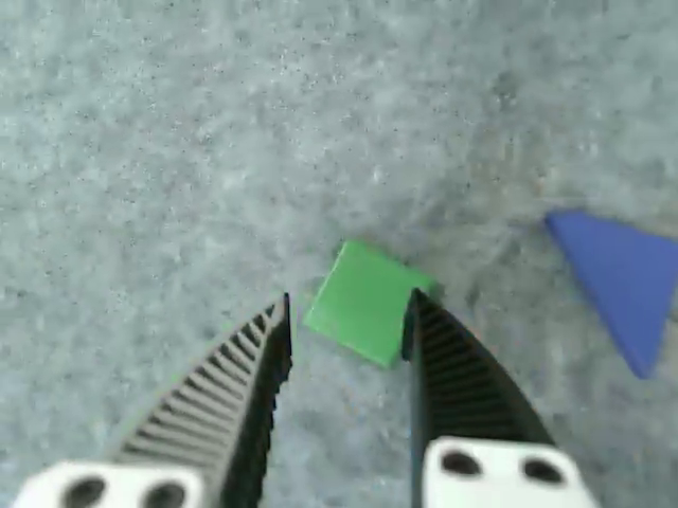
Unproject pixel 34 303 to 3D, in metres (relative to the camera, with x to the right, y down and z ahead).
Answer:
(-0.103, 0.019, 0.171)

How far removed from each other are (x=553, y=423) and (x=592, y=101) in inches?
4.25

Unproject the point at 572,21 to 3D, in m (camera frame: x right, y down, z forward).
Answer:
(0.083, -0.077, 0.164)

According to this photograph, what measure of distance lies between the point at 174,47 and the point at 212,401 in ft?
0.439

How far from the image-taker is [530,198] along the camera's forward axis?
0.529 ft

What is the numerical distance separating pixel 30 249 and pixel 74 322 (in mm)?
31

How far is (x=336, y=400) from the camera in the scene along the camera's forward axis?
16.1 cm

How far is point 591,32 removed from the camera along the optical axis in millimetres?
164

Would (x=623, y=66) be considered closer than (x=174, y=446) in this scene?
No

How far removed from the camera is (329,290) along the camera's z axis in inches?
6.13

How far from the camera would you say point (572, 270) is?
15.8 cm

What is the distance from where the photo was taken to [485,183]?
0.163 meters

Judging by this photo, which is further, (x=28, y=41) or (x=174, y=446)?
(x=28, y=41)

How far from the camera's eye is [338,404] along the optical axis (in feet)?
0.527

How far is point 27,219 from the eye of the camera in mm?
172

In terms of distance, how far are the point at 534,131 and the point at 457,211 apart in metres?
0.037

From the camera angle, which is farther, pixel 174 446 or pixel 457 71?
pixel 457 71

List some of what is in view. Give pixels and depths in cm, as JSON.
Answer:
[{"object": "green square", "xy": [366, 302], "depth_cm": 15.5}, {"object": "violet-blue triangle", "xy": [620, 275], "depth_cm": 15.0}]
